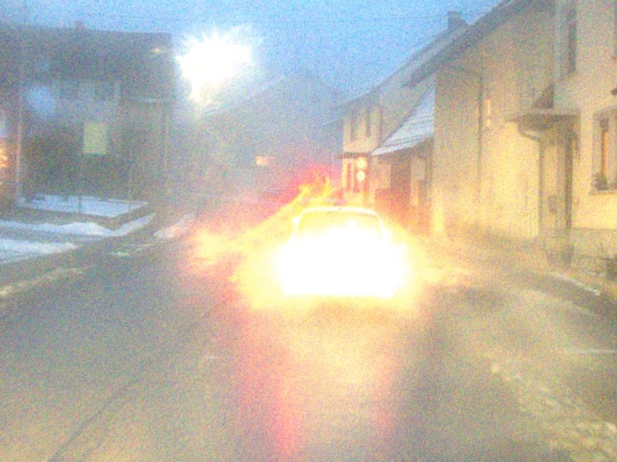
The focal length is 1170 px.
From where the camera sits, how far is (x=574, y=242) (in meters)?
26.4

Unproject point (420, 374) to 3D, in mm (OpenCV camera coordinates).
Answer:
(1005, 1226, 10481)

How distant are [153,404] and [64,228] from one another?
30256 millimetres

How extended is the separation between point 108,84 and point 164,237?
2867 cm

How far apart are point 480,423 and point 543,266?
1922cm

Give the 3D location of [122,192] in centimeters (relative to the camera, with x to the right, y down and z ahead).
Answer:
(-908, -180, 5736)

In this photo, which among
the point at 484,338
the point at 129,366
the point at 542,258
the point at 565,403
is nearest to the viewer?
the point at 565,403

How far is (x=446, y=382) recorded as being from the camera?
999 centimetres

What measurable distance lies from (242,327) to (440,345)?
279 centimetres

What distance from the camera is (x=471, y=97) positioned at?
3925 cm

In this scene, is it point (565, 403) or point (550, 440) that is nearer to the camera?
point (550, 440)

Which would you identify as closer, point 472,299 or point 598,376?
point 598,376

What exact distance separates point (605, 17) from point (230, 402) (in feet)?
60.7

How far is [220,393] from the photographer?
31.5 feet

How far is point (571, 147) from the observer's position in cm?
2825

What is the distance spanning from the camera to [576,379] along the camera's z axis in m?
9.63

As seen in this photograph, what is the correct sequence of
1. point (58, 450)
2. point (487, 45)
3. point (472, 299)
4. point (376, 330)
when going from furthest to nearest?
point (487, 45), point (472, 299), point (376, 330), point (58, 450)

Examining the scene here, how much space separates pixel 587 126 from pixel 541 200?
14.6 feet

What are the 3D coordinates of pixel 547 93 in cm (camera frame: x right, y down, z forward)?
(611, -335, 2958)

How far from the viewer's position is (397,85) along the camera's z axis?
186 ft

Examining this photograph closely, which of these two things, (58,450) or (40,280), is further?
(40,280)

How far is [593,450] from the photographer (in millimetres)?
7295

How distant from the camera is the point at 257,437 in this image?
764 centimetres
